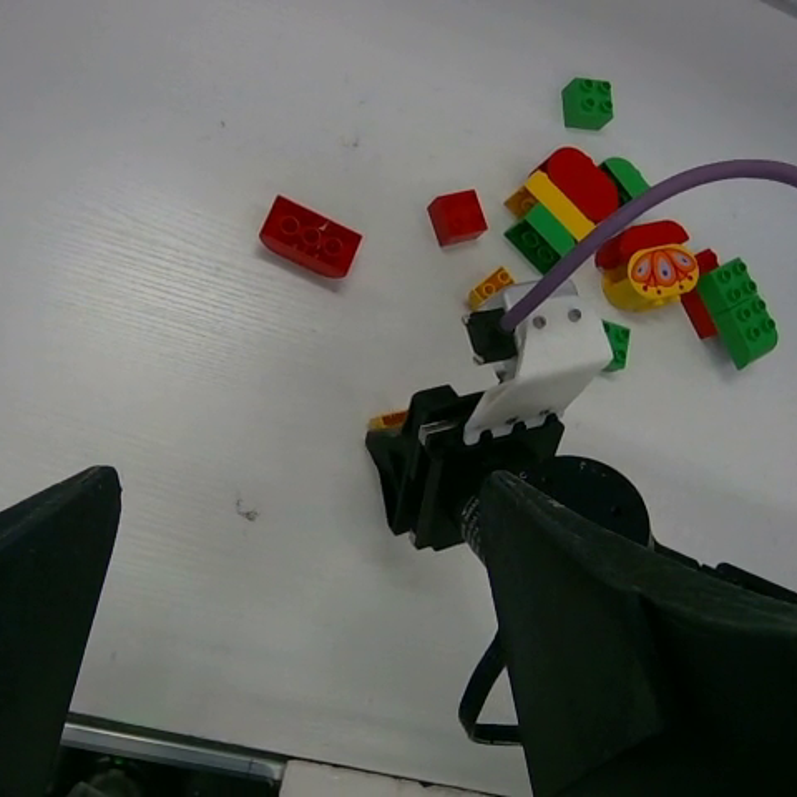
Check whether the width of the square four-studded green brick located at 585,98 is under 5.7 cm. (yes/no)
Yes.
Looking at this photo, what's the depth of the square four-studded green brick located at 585,98?
About 49.3 cm.
Between the square four-studded green brick located at 585,98 and the green double brick located at 537,236, what's the distance?
About 12.7 cm.
What's the depth of the green double brick located at 537,236 in this frame?
About 46.4 cm.
